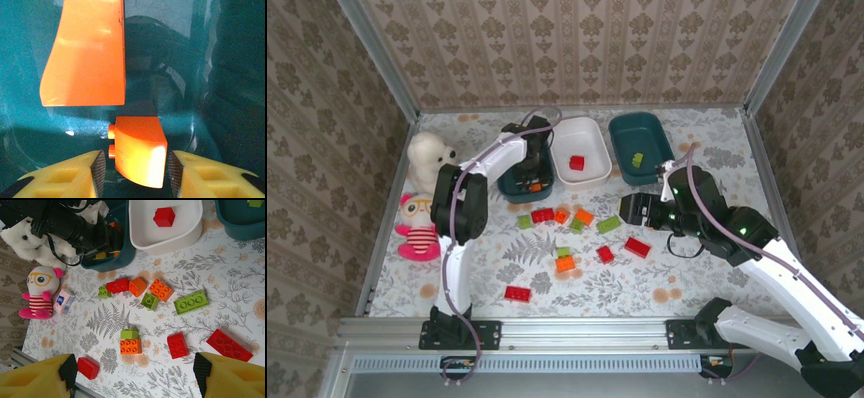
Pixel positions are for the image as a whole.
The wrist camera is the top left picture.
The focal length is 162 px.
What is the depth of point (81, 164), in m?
0.07
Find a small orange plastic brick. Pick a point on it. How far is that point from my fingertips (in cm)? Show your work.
Where the fingertips would meet: at (136, 158), depth ≈ 9.4 cm
Small orange plastic brick: at (138, 152), depth ≈ 8.9 cm
Forward = object depth − fingertip depth = 8.9 − 9.4 = -0.5 cm
Right of the fingertips ≈ 0.1 cm
Down from the fingertips ≈ -0.5 cm
Total distance = √(forward² + right² + down²) = √((-0.5)² + 0.1² + (-0.5)²) = 0.7 cm
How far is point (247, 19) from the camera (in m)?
0.07
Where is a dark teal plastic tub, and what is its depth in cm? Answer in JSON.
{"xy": [25, 123], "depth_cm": 11.1}
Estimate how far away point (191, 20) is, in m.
0.09
